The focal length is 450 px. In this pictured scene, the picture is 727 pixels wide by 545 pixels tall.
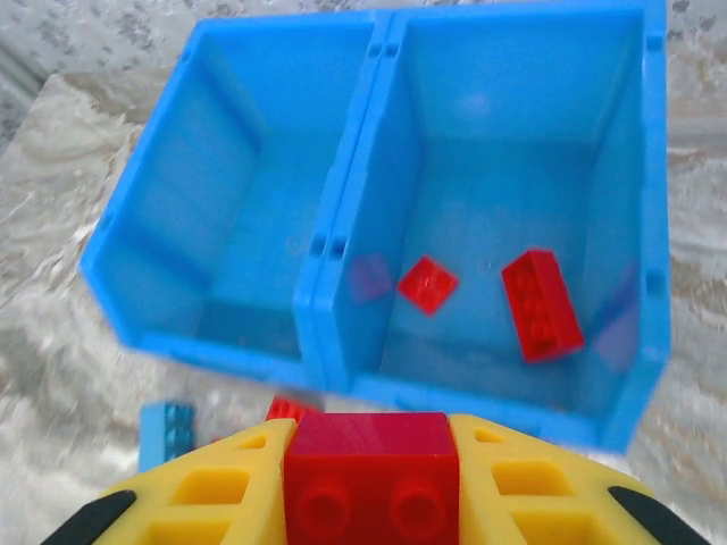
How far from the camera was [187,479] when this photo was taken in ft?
0.221

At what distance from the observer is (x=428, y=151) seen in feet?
1.184

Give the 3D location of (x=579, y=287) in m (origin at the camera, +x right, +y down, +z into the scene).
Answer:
(0.142, 0.010, 0.292)

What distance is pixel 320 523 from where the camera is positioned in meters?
0.071

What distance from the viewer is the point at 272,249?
1.195 feet

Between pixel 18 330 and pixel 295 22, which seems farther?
pixel 18 330

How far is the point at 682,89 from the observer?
33.9 cm

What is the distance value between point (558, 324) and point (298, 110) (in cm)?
26.9

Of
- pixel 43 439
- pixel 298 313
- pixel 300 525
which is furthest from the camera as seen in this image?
pixel 43 439

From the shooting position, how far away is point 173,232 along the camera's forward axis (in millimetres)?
315

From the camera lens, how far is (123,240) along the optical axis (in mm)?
275

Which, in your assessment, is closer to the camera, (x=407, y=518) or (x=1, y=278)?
(x=407, y=518)

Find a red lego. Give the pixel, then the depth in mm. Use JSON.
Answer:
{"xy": [370, 449], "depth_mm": 71}

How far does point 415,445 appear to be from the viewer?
0.237 feet

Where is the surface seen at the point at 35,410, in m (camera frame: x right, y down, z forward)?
(-0.270, 0.113, 0.360)

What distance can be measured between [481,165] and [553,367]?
0.162 m

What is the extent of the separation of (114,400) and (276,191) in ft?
0.701

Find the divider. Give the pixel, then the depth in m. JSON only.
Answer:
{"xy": [341, 261], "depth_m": 0.220}

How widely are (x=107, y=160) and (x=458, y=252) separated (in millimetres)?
378
